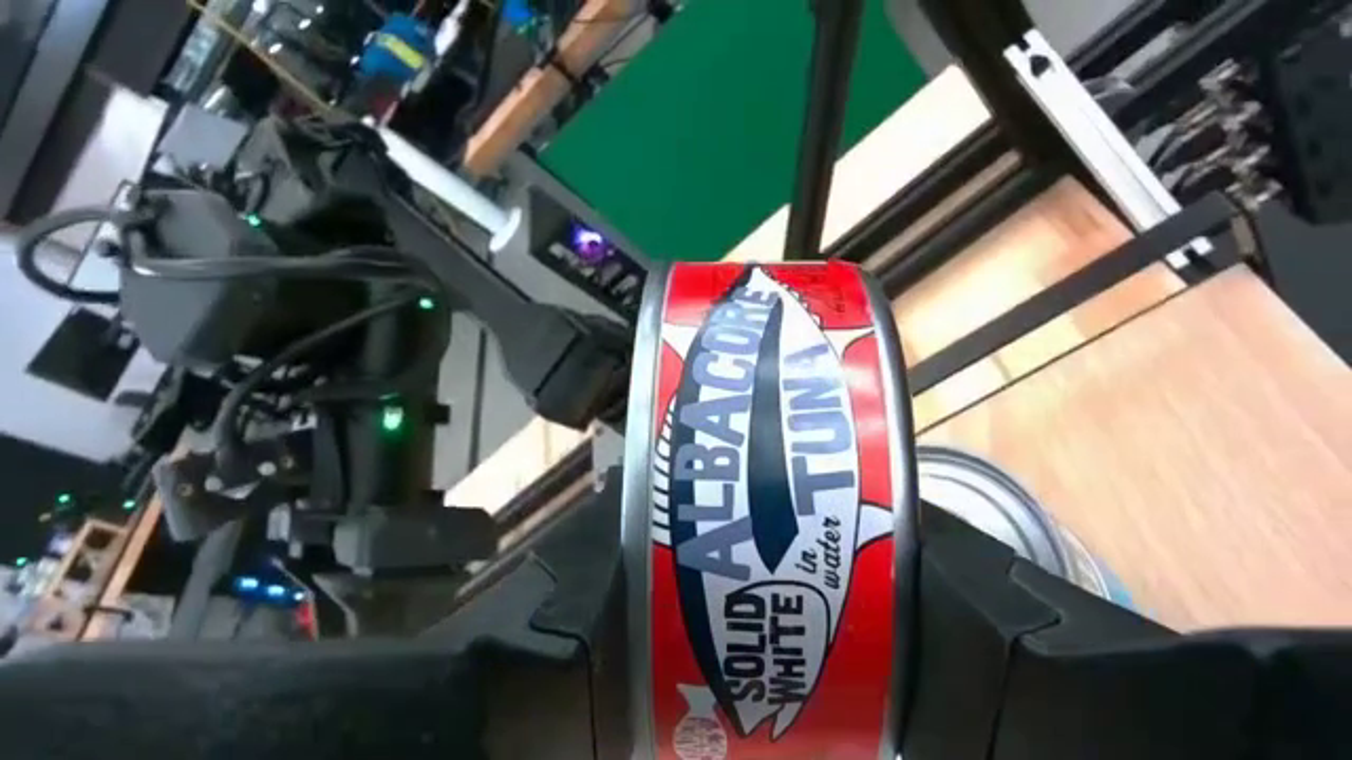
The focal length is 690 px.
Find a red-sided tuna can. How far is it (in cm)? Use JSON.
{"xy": [767, 440], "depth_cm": 8.0}
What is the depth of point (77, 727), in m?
0.04
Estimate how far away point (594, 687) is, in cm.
6.4
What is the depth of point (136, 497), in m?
3.21
